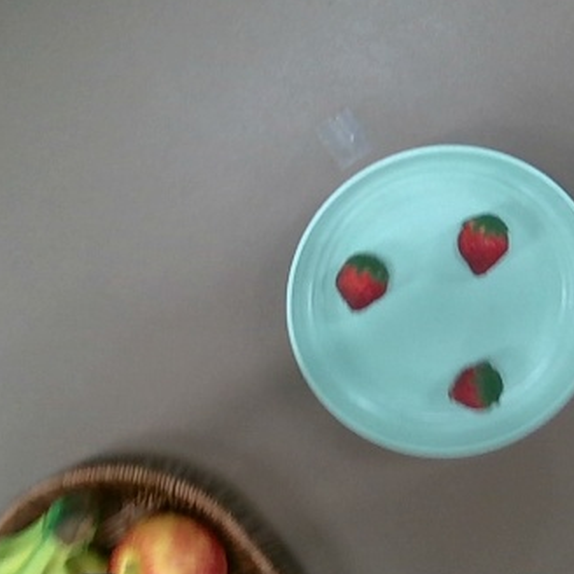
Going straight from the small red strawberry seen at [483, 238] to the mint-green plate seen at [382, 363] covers 4 in.
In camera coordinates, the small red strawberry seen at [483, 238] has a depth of 16 in.
